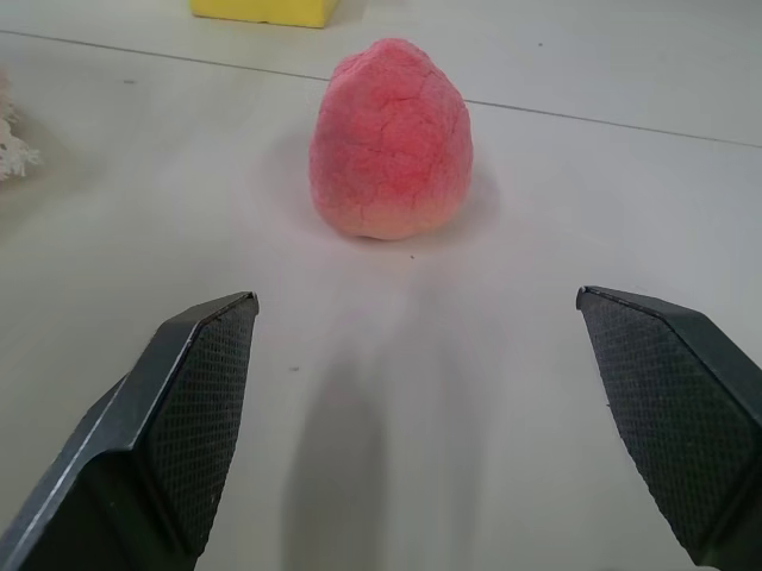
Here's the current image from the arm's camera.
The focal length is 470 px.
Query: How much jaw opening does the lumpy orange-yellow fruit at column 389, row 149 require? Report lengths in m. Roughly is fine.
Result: 0.05 metres.
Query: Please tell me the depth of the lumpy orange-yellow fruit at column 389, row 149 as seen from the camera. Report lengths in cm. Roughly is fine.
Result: 15 centimetres.
